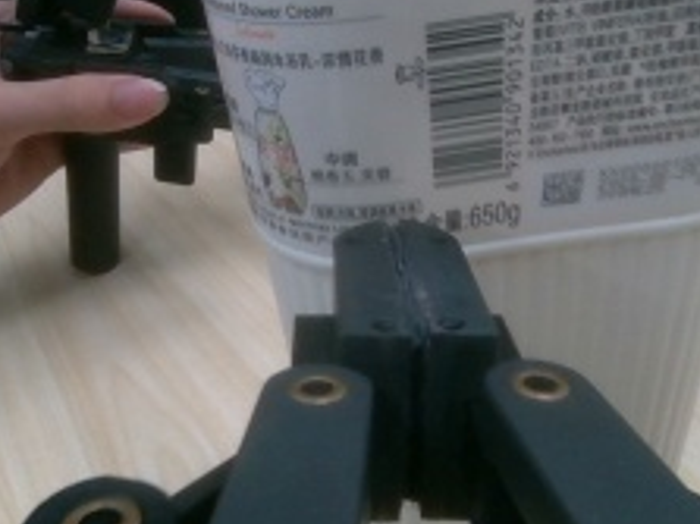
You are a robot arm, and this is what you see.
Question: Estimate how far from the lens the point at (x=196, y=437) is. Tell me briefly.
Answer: Maybe 239 millimeters.

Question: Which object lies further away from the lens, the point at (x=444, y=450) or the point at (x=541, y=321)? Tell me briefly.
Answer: Probably the point at (x=541, y=321).

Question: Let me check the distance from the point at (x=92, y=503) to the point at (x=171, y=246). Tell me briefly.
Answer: 282 millimeters or so.

